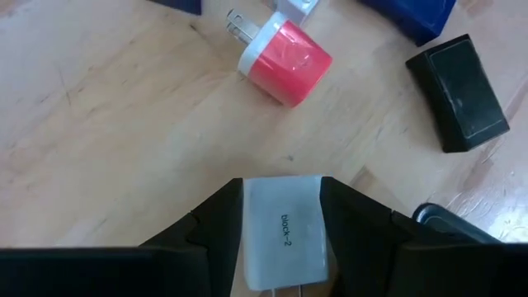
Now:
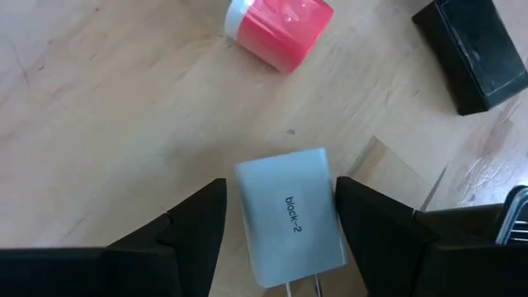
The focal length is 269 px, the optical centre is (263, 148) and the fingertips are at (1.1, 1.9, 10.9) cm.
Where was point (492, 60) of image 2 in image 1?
[473, 108]
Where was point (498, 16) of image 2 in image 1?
[481, 68]
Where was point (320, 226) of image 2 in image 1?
[308, 242]
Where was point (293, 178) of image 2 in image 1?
[290, 199]
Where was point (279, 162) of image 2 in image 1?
[280, 182]
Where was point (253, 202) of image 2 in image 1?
[253, 216]
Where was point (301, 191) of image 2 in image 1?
[295, 211]
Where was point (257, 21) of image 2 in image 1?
[267, 63]
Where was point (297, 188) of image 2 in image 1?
[292, 207]
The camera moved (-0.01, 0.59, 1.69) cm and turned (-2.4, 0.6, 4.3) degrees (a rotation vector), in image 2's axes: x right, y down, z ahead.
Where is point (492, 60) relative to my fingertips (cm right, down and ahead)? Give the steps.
Match in image 1: (473, 108)
Lens distortion: small
Corrected for the turn = (473, 108) rotated by (2.4, -0.6, -4.3) degrees = (466, 81)
Parallax in x = 466 − 492 = -26 px
Pixels from centre = 466 − 263 = 203 px
Depth = (focal length × move right − pixels from centre × move ahead) / parallax = (269 × (-0.01) − 203 × 1.69) / (-26) = (-2.69 − 343.07) / (-26) = -345.76 / (-26) = 13.3 cm
Right of the camera ≈ 11.5 cm
Down from the camera ≈ -4.4 cm
From the fingertips = (right, down, depth) − fingertips = (11.5, -4.4, 13.3) − (1.1, 1.9, 10.9) = (10.4, -6.3, 2.4) cm
Would closing now pinch that exact spot? no
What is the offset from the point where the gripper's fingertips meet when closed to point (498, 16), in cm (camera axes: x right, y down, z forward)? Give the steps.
Match in image 1: (481, 68)
Lens distortion: small
Corrected for the turn = (481, 68) rotated by (2.4, -0.6, -4.3) degrees = (472, 40)
Parallax in x = 472 − 498 = -26 px
Pixels from centre = 472 − 263 = 209 px
Depth = (focal length × move right − pixels from centre × move ahead) / parallax = (269 × (-0.01) − 209 × 1.69) / (-26) = (-2.69 − 353.21) / (-26) = -355.9 / (-26) = 13.7 cm
Right of the camera ≈ 12.1 cm
Down from the camera ≈ -6.8 cm
From the fingertips = (right, down, depth) − fingertips = (12.1, -6.8, 13.7) − (1.1, 1.9, 10.9) = (11.0, -8.7, 2.8) cm
Would closing now pinch that exact spot? no
